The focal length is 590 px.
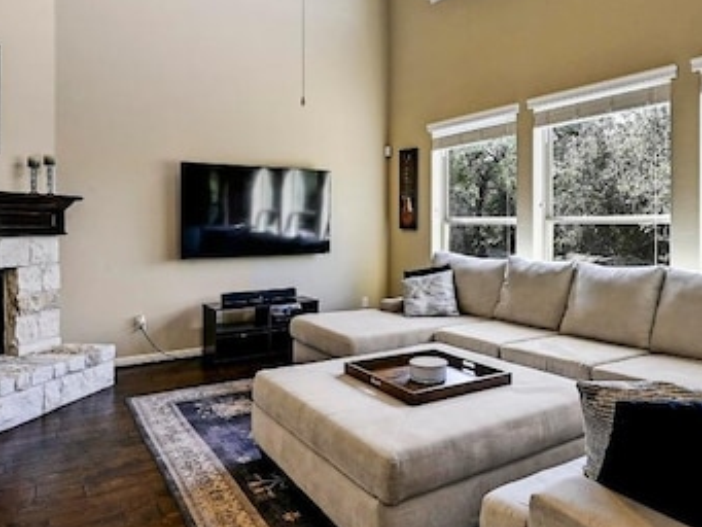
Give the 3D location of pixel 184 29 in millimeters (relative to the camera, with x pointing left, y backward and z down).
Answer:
(1402, -4951, -1996)

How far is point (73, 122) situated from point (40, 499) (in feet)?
9.68

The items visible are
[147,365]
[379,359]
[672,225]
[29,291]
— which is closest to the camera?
[379,359]

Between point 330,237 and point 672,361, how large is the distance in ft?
11.2

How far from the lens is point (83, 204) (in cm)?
468

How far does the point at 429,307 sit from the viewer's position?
4.44 meters

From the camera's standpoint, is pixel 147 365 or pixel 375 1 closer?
pixel 147 365

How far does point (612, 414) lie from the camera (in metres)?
1.32

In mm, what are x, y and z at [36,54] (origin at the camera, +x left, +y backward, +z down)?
(2279, -4316, -1535)

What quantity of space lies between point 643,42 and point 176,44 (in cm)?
362

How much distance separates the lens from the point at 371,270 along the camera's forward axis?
6113mm

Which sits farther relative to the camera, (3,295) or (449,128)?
(449,128)

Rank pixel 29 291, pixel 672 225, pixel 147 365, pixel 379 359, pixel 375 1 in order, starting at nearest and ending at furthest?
pixel 379 359 < pixel 672 225 < pixel 29 291 < pixel 147 365 < pixel 375 1

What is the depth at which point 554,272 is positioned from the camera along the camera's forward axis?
3.96 m

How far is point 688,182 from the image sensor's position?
11.2 feet

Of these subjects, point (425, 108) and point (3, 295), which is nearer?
point (3, 295)

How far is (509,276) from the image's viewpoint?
167 inches

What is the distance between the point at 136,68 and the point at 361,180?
2.31 m

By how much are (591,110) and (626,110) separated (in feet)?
0.84

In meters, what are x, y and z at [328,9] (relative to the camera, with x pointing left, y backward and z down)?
(0.21, -5.61, -2.49)

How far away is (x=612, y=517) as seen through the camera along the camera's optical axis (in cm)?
125

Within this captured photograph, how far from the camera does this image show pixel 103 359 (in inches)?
168

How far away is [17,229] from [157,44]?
73.9 inches
